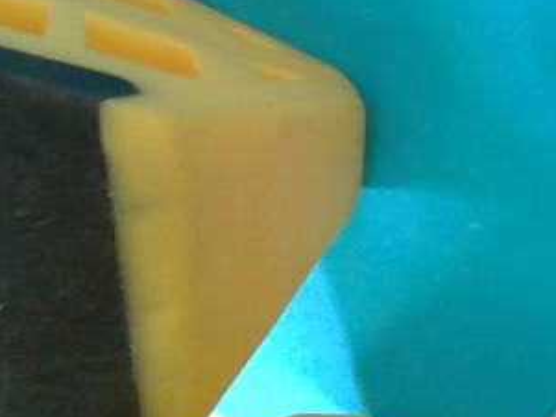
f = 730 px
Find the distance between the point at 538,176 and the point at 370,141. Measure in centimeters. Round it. 2 cm
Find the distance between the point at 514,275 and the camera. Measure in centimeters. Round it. 8 cm
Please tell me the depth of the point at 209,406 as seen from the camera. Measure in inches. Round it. 3 in
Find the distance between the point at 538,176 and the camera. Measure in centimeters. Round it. 8 cm
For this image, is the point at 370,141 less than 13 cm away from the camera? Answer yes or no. yes
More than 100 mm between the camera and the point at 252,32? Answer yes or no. no
